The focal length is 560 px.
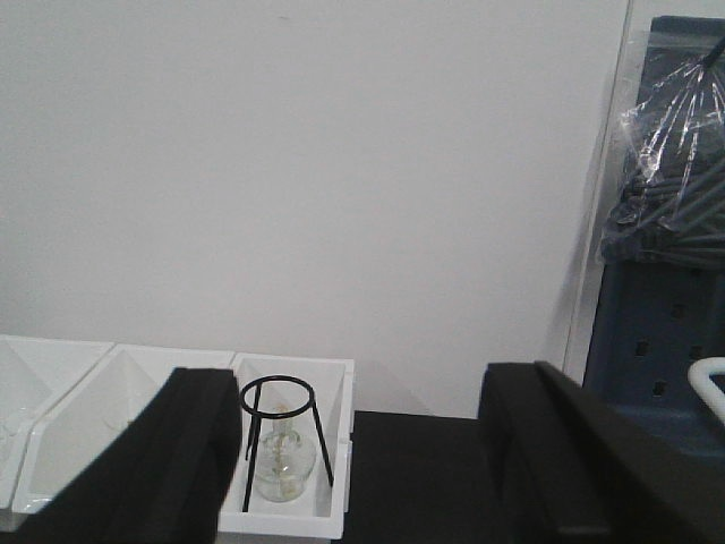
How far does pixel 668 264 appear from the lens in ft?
2.307

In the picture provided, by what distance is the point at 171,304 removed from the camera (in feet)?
2.569

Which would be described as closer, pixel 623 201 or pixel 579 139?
pixel 623 201

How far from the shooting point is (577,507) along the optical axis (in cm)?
7.5

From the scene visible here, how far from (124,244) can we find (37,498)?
331 millimetres

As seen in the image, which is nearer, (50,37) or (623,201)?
(623,201)

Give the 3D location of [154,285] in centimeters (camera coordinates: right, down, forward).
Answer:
(-28.9, 3.8, 77.5)

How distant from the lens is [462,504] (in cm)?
64.9

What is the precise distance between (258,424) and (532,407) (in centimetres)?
51.5

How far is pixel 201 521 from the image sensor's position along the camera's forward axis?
0.276 feet

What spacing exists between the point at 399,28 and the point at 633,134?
297 millimetres

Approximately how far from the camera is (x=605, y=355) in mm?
743

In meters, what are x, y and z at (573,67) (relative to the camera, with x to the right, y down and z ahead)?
(0.250, -0.227, 0.671)

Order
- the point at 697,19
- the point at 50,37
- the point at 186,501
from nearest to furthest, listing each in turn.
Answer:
the point at 186,501
the point at 697,19
the point at 50,37

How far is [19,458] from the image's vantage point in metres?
0.552

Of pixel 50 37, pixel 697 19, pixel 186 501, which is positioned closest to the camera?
pixel 186 501

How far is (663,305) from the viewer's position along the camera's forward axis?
72.1 centimetres

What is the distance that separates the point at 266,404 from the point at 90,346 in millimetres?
271

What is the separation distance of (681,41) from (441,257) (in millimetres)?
368

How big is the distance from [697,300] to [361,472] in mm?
475

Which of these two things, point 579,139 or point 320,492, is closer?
point 320,492

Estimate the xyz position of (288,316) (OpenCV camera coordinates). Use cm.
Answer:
(-10.5, 8.3, 78.1)

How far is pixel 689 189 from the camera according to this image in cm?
62.2
